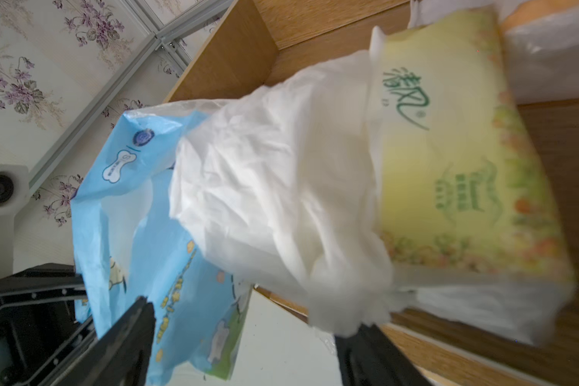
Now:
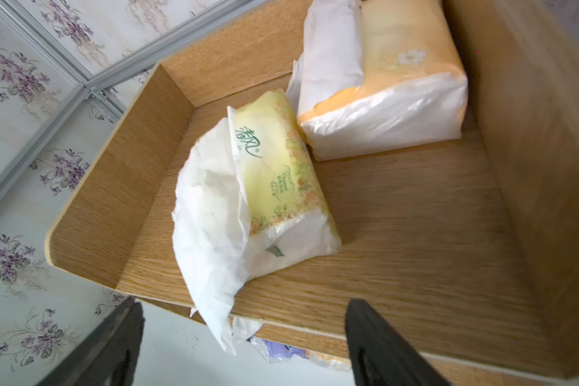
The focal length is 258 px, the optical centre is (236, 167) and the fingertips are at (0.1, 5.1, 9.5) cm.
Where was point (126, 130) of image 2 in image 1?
[205, 63]
